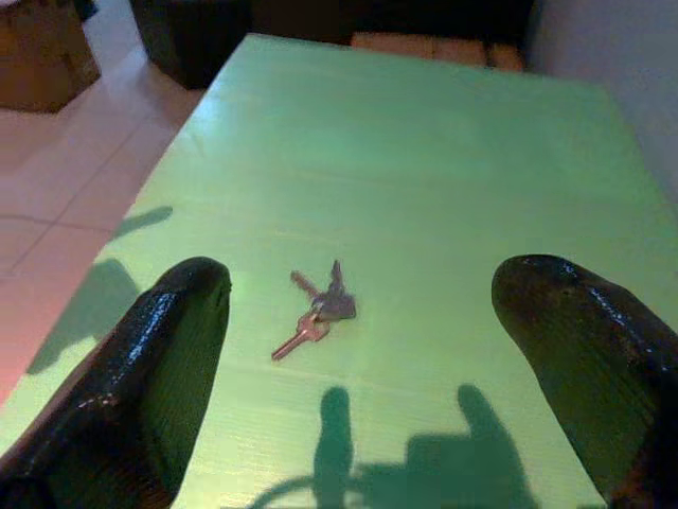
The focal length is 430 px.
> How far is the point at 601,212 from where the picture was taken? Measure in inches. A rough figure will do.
13
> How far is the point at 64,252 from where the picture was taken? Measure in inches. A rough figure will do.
36
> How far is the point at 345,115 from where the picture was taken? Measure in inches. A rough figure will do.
16
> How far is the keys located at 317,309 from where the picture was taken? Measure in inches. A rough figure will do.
10
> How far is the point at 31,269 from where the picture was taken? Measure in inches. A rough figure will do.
35
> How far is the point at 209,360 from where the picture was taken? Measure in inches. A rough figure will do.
3
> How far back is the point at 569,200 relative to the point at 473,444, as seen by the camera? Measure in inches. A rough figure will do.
5
